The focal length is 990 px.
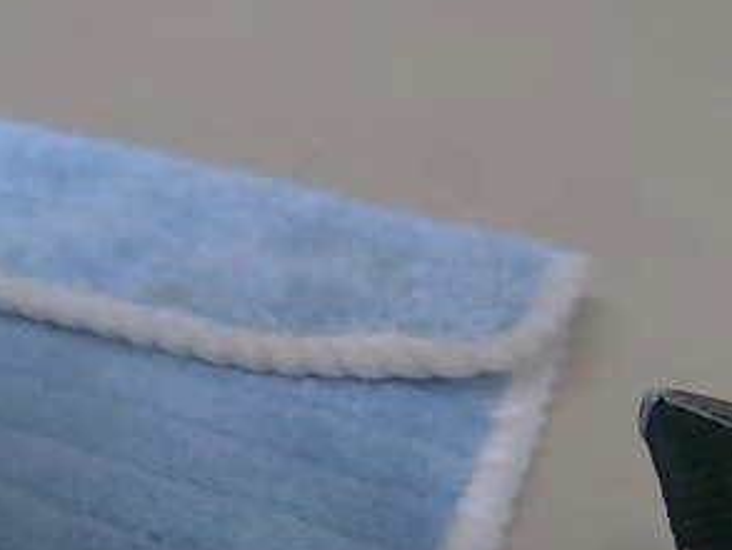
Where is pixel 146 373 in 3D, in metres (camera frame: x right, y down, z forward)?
(-0.039, 0.018, 0.173)

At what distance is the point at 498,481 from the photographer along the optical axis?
16.2 cm

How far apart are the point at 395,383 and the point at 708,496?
8.8 centimetres

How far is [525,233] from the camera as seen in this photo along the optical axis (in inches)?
8.53

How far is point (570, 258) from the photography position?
0.687 feet

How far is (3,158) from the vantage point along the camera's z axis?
0.719 ft

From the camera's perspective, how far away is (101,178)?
0.22m

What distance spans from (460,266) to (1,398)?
93mm

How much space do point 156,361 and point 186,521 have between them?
3.7 cm

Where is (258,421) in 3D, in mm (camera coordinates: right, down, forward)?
(-18, 25, 167)

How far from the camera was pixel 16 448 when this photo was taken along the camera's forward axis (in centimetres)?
15.5

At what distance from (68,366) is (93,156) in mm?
68

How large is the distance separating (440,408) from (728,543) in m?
0.09

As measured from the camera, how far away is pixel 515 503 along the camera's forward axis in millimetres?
159

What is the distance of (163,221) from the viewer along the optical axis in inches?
8.14

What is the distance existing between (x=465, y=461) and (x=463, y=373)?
2.0 cm

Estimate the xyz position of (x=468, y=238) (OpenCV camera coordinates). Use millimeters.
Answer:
(21, -7, 212)

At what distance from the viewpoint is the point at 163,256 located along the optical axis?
19.8 centimetres
